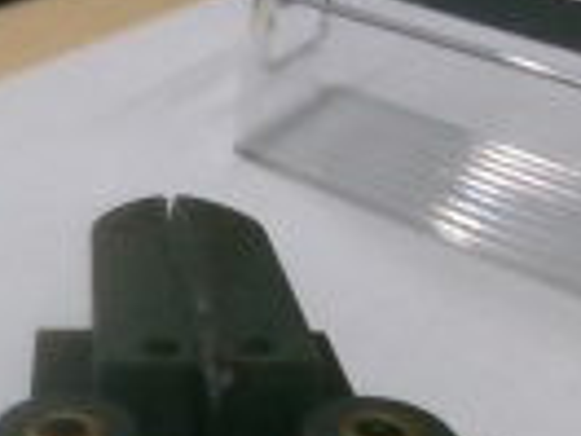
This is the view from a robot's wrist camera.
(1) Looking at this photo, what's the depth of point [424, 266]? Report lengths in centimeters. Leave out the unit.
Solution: 35.0
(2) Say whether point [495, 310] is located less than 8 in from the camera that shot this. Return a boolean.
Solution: False
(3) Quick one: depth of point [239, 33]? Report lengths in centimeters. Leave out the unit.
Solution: 51.2
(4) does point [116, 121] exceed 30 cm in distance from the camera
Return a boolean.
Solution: True
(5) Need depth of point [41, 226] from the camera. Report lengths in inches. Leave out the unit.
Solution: 12.9
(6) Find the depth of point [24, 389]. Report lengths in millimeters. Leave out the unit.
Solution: 258
